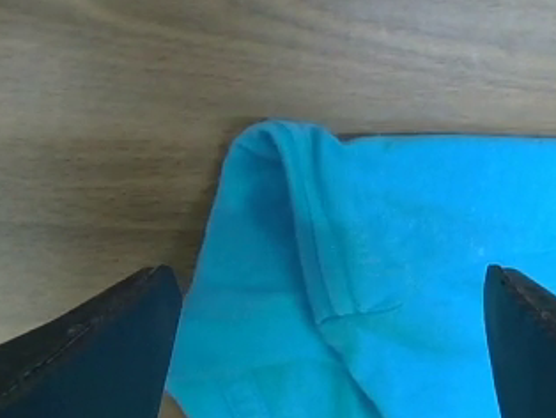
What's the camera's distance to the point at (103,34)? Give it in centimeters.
Roughly 17.8 centimeters.
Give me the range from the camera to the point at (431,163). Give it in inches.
Approximately 7.8 inches.
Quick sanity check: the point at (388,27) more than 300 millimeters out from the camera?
no
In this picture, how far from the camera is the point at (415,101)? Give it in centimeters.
About 19.7 centimeters from the camera.
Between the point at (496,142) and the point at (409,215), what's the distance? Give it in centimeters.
I'd say 3.5 centimeters.
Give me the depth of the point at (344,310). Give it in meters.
About 0.191 meters from the camera.
